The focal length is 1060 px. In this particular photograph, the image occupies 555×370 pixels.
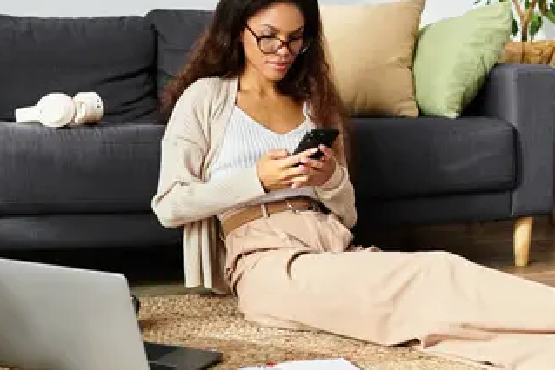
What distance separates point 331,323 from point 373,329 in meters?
0.10

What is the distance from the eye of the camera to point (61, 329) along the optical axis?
198 cm

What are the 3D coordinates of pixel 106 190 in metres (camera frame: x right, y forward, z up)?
(-0.43, 2.69, -0.01)

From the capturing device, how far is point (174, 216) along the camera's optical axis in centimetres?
236

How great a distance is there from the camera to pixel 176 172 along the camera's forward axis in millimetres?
2381

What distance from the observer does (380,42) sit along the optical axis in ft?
10.7

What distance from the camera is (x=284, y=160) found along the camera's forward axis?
2209 millimetres

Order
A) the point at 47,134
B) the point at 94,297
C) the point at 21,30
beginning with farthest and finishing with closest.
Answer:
the point at 21,30
the point at 47,134
the point at 94,297

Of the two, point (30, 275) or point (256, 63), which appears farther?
point (256, 63)

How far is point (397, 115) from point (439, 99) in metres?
0.14

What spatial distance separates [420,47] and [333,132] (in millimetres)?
1230

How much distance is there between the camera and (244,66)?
8.22 feet

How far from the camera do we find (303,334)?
2.36m

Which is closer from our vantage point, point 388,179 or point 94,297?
point 94,297

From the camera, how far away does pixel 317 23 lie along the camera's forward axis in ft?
8.01

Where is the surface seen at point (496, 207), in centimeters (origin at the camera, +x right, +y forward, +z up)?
(65, 314, -7)

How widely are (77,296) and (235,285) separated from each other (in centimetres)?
63

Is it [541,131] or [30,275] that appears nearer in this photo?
[30,275]

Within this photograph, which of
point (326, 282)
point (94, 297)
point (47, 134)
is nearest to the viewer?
point (94, 297)

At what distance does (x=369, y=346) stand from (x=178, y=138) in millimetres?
635

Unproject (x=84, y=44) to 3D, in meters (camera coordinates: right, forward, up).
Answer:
(-0.60, 3.27, 0.44)

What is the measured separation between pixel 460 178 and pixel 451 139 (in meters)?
0.11

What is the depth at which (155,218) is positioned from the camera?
277cm
